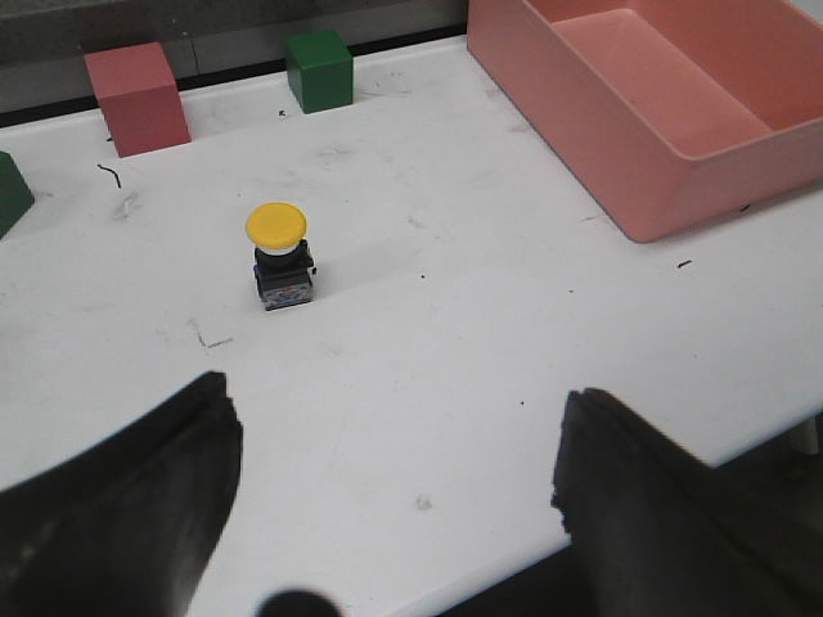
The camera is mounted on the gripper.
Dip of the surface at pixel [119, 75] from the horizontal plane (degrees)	2
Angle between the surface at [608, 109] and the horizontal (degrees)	85
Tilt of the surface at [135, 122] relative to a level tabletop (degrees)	89
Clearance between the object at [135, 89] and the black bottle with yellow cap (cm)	16.1
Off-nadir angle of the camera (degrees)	35
